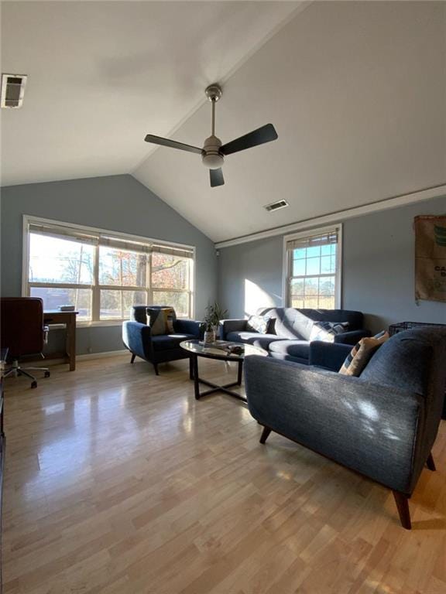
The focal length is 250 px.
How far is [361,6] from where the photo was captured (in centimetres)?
178

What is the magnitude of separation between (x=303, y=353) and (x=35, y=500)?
2.71 m

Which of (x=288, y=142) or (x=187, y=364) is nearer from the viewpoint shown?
(x=288, y=142)

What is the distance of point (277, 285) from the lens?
4746mm

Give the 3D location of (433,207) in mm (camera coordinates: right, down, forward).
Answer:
(2603, -1103, 3045)

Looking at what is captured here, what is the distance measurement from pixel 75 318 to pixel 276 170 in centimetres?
348

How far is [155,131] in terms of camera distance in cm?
316

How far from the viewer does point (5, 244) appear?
10.8 feet

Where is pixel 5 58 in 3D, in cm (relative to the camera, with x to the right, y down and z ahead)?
(-139, -153, 158)

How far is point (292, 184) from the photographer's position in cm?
367

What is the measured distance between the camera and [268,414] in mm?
1603

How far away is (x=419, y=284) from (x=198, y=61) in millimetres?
3395

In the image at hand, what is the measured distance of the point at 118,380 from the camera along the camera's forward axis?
9.96 ft

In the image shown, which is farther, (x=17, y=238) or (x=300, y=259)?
(x=300, y=259)

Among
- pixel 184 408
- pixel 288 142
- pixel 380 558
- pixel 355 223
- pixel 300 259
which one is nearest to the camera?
pixel 380 558

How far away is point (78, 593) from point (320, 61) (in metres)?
3.61

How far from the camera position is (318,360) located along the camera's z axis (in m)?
2.51

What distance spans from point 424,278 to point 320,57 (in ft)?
8.66

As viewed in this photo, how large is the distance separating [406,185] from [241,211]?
2.48 m

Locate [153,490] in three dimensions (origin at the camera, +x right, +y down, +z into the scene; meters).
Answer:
(-0.37, 1.05, 1.33)

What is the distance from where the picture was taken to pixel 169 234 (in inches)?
199

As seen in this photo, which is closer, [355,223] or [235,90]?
[235,90]

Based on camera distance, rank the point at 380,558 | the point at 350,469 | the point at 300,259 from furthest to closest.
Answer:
the point at 300,259 > the point at 350,469 > the point at 380,558
